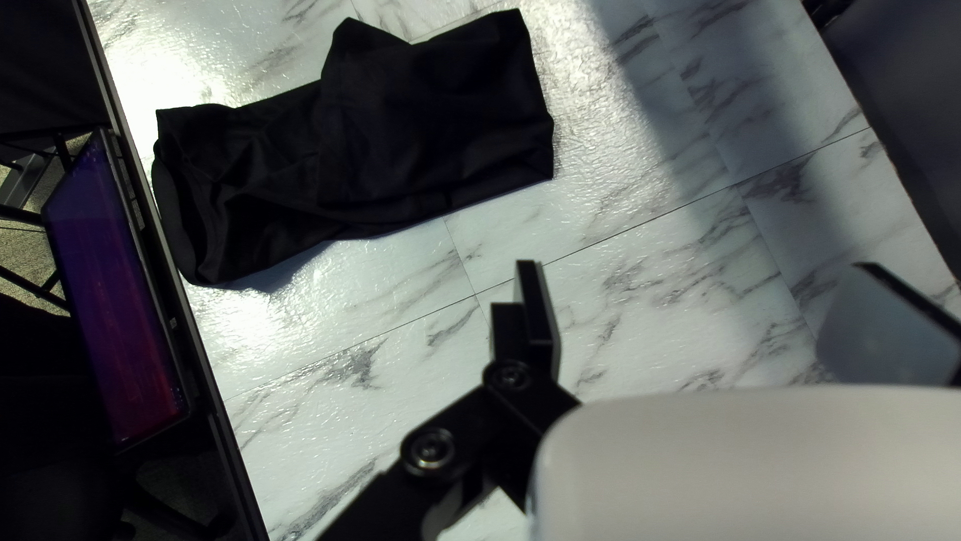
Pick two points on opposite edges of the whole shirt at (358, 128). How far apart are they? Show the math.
True size: about 44.2 cm
Edge pixels: (154, 190), (536, 75)
Size in pixels = sqrt((536 - 154)^2 + (190 - 75)^2) = 399 px
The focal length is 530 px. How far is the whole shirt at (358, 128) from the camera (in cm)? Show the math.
Depth = focal length * true size / size in pixels = 530 * 44.2 / 399 = 58.7 cm
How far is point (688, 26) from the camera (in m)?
0.595
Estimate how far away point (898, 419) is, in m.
0.075
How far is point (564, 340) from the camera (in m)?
0.566
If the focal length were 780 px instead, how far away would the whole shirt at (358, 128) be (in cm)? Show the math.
Depth = focal length * true size / size in pixels = 780 * 44.2 / 399 = 86.4 cm
